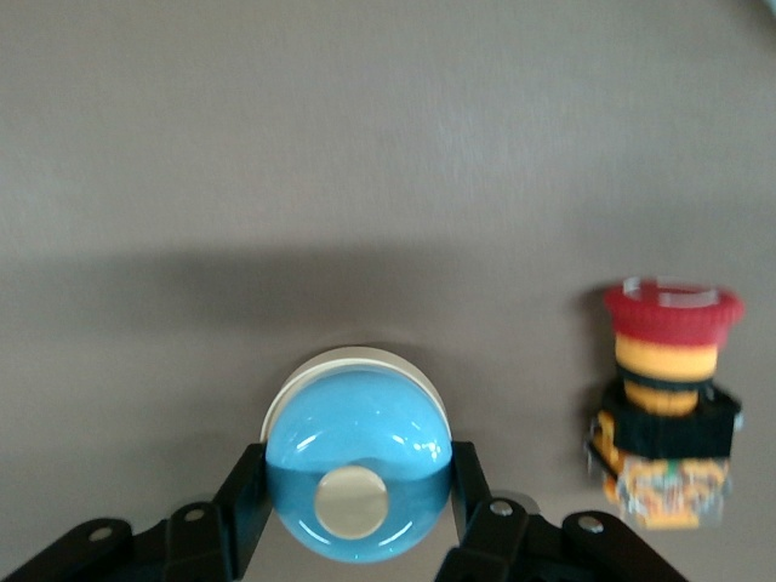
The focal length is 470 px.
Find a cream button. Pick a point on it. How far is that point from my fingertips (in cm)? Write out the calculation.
Where the fingertips would meet: at (360, 463), depth ≈ 16.4 cm
Cream button: at (352, 496), depth ≈ 11.7 cm
Forward = object depth - fingertip depth = 11.7 - 16.4 = -4.7 cm
Right of the fingertips ≈ 0.1 cm
Down from the fingertips ≈ -0.9 cm
Straight-line distance = sqrt(forward^2 + right^2 + down^2) = sqrt((-4.7)^2 + 0.1^2 + (-0.9)^2) = 4.8 cm
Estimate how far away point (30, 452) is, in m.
0.17
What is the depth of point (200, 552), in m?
0.09
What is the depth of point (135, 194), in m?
0.15
